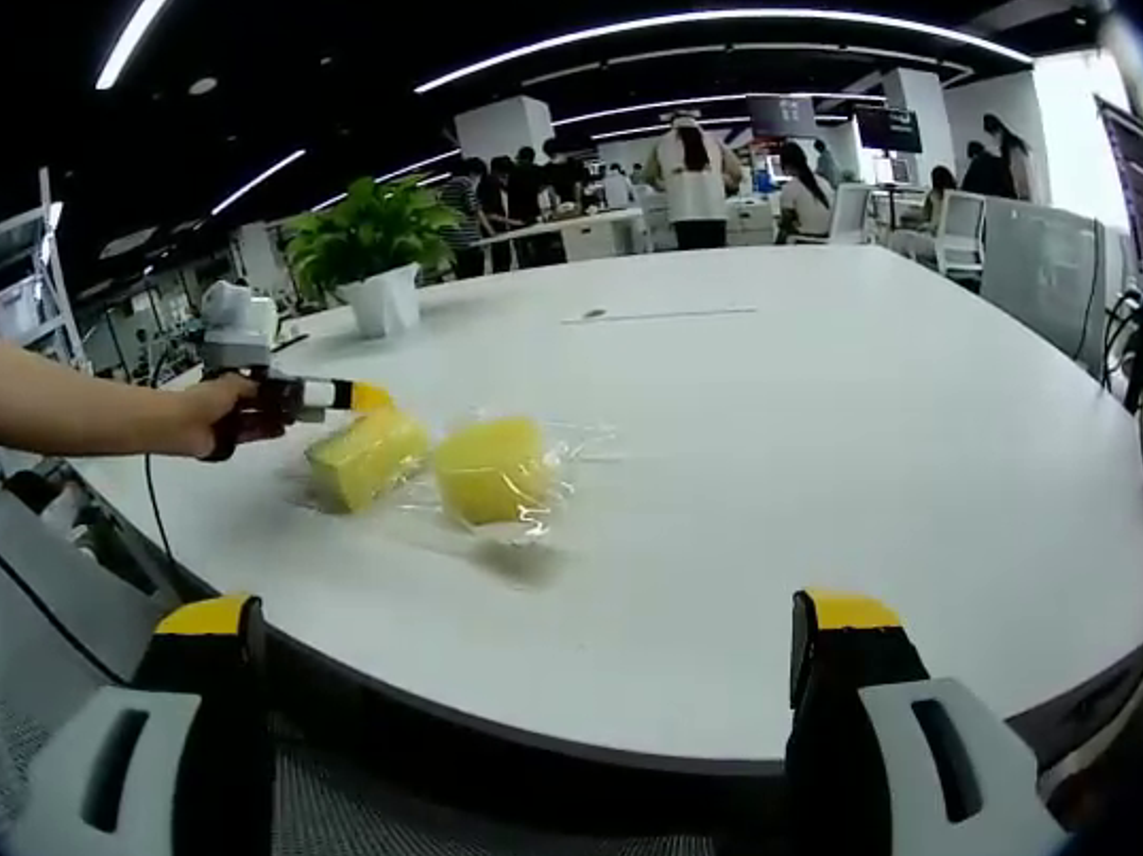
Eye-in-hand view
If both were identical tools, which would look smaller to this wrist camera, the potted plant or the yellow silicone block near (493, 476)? the potted plant
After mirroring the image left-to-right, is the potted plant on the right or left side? right
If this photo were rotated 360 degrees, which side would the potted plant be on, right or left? left
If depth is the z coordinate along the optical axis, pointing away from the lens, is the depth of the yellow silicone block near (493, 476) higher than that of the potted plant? no
